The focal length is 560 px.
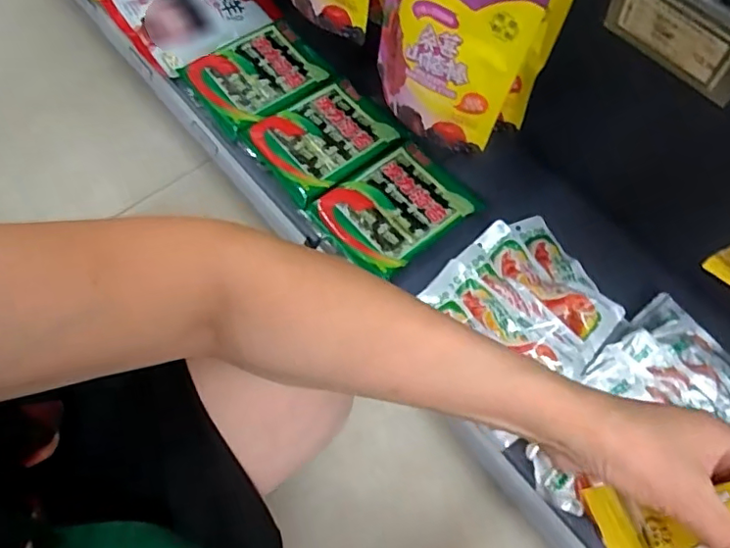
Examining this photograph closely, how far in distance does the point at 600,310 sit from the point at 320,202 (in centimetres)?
35.5

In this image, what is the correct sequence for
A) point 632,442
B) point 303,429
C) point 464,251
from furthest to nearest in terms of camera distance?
point 464,251 > point 303,429 > point 632,442

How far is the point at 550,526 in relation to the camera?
23.35 inches

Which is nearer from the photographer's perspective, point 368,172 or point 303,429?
point 303,429

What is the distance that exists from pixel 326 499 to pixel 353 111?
1.643 ft

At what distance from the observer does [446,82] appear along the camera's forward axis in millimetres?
499

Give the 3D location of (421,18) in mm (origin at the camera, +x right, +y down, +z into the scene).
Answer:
(49, -220, 474)

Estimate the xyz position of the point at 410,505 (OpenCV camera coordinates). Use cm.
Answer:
(5.5, 28.2, 70.1)

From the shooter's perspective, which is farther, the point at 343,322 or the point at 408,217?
the point at 408,217

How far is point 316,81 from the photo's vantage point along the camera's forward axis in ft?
2.55

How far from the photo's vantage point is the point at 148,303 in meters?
0.26

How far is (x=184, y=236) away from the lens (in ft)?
0.93

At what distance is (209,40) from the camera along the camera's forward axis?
79.9cm

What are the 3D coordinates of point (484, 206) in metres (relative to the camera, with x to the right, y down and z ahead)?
(0.153, -0.087, 0.712)

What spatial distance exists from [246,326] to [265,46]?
611mm

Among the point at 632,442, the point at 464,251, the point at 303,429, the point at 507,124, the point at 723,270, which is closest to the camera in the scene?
the point at 632,442

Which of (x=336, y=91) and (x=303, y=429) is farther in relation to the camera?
(x=336, y=91)

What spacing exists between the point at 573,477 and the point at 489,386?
354 mm

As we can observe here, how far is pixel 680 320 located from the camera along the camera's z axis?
678 mm

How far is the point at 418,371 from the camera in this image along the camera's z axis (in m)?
0.30

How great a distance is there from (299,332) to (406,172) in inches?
18.21

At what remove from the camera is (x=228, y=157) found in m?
0.74

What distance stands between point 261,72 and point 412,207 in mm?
295
